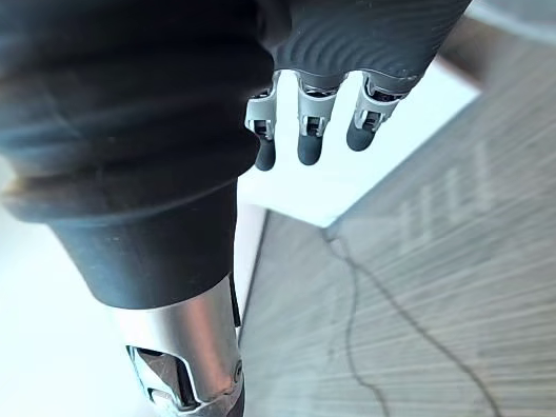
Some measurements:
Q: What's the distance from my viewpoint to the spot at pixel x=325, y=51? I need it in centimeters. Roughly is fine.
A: 7 cm.
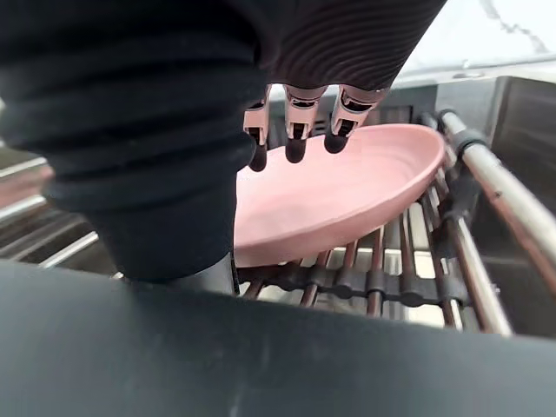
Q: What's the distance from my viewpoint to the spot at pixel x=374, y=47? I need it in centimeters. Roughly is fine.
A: 6 cm.
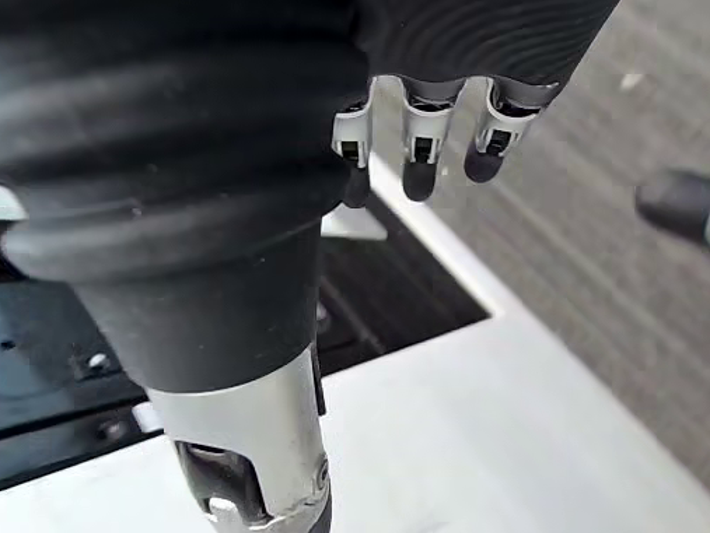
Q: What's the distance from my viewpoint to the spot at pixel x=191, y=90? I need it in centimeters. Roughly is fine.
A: 5 cm.
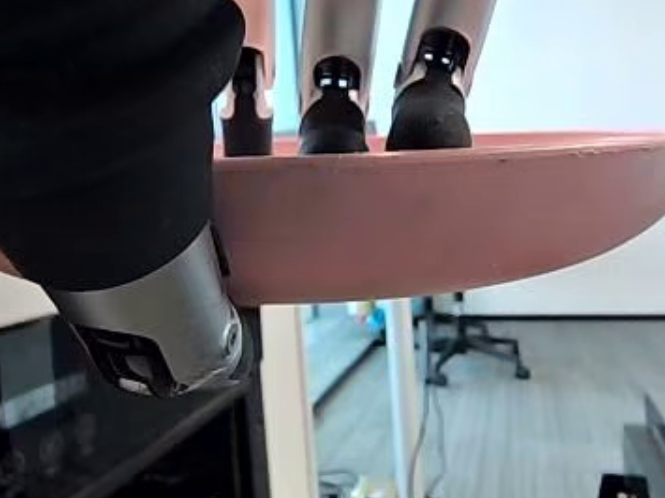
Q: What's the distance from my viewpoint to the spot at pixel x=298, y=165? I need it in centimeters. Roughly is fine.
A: 8 cm.
